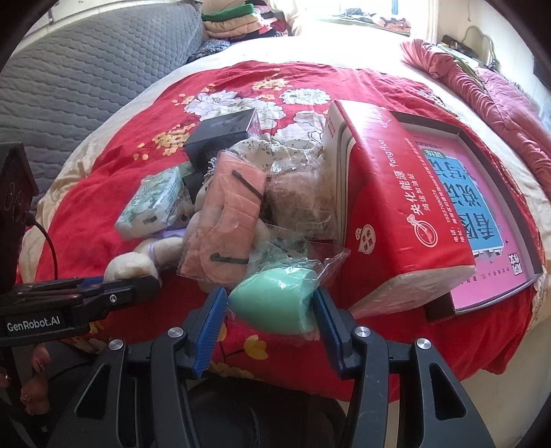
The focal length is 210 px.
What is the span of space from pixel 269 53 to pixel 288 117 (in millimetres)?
750

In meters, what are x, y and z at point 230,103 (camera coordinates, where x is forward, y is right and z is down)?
(0.392, -0.089, -0.288)

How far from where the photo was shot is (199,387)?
5.49 inches

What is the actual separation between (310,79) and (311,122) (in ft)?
0.899

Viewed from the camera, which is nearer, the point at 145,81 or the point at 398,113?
the point at 398,113

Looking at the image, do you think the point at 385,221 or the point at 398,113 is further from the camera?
the point at 398,113

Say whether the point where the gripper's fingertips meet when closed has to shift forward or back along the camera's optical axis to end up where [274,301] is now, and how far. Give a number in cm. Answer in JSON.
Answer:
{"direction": "back", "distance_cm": 2.6}

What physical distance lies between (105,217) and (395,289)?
33.8cm

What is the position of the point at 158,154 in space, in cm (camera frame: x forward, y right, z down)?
(30.1, -18.8, -13.7)

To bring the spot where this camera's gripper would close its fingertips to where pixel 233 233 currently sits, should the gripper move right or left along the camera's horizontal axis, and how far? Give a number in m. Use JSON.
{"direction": "left", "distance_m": 0.027}

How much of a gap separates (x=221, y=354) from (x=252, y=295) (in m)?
0.068

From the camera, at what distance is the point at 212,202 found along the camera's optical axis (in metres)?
0.138

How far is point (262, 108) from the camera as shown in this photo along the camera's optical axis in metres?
0.349

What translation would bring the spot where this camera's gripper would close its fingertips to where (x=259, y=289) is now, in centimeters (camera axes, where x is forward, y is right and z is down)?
(-2.1, -0.8, -0.9)

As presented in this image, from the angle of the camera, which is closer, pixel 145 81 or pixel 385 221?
pixel 385 221

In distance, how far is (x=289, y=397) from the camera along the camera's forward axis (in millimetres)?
132

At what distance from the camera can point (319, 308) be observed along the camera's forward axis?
3.90 inches

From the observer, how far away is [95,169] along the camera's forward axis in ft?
1.049

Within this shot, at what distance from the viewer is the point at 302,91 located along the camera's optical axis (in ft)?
1.258

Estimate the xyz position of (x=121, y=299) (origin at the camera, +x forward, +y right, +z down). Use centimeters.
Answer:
(10.2, -9.1, 3.8)

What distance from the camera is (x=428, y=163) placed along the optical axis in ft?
0.400

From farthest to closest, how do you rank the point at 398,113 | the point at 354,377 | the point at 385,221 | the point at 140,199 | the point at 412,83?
1. the point at 412,83
2. the point at 398,113
3. the point at 140,199
4. the point at 385,221
5. the point at 354,377

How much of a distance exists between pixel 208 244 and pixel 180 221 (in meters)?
0.060

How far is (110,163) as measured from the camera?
308mm

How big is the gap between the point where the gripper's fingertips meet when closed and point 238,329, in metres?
0.046

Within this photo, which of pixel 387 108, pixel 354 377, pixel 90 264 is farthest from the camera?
pixel 387 108

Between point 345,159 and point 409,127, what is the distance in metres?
0.257
